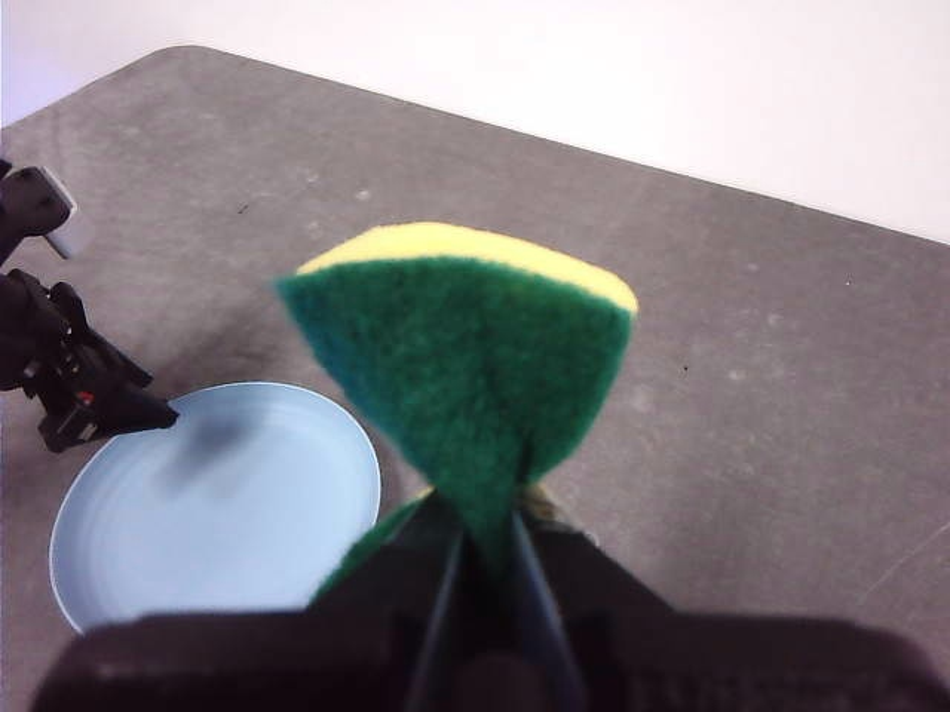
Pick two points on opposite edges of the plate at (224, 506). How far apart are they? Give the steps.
Actual span ≈ 20.7 cm
Edge pixels: (57, 518), (379, 484)
Span in pixels = √((379 − 57)² + (518 − 484)²) = 324 px
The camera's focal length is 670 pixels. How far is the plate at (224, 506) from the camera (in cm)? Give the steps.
Depth = focal length × actual span / span in pixels = 670 × 20.7 / 324 = 42.8 cm
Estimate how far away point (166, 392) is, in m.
0.52
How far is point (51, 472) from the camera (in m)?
0.47
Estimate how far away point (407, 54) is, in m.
0.81
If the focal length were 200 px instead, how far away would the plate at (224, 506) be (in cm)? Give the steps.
Depth = focal length × actual span / span in pixels = 200 × 20.7 / 324 = 12.8 cm
